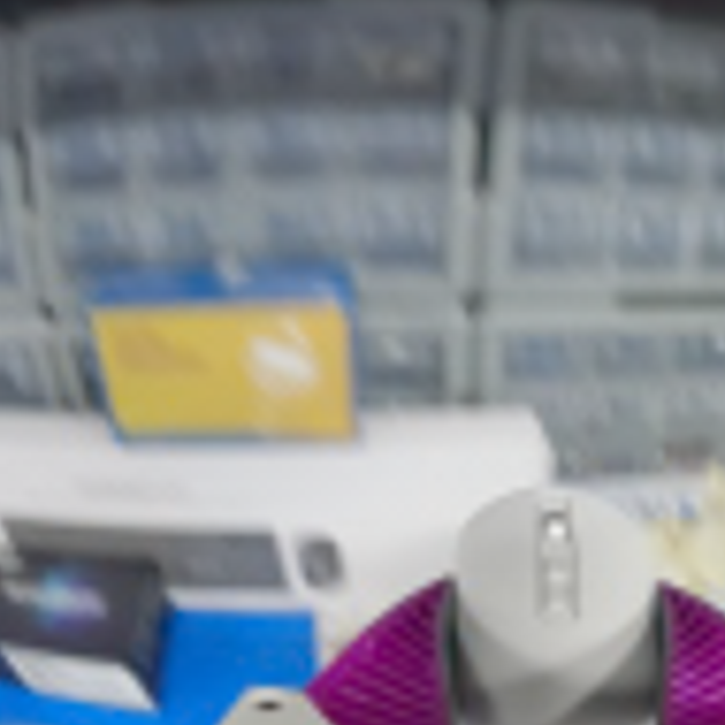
What distance is the white box at pixel 148,553 from the camera at?
A) 36.0 inches
B) 16.8 inches
C) 7.9 inches
B)
What distance is the blue box at pixel 72,629 from the camera at?
A) 14.6 inches
B) 23.9 inches
A)
What distance is the spot at 270,408 from the camera at?
A) 14.5 inches
B) 8.6 inches
A)
What distance is the white computer mouse at pixel 545,629 from the camera at?
A) 4.8 inches
B) 2.4 inches
C) 9.8 inches
A)
What distance is the spot at 637,621 from the camera at?
A) 2.2 inches
B) 4.7 inches
C) 1.1 inches
D) 9.9 inches
B)
What distance is the yellow box at pixel 225,370 from the camera at?
A) 32.4 inches
B) 9.3 inches
C) 14.1 inches
D) 21.4 inches
C)
